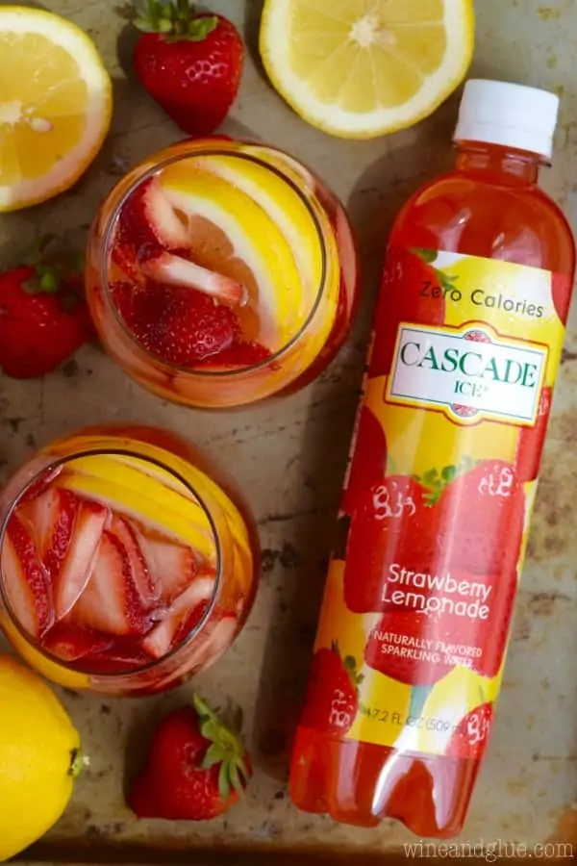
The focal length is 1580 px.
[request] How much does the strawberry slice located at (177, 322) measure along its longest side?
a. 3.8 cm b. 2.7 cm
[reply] a. 3.8 cm
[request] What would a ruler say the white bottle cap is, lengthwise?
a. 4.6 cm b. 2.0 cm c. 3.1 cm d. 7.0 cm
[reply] c. 3.1 cm
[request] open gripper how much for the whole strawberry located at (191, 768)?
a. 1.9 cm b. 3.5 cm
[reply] b. 3.5 cm
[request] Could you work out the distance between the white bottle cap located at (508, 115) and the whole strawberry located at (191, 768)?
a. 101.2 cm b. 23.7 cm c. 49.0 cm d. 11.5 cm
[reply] b. 23.7 cm
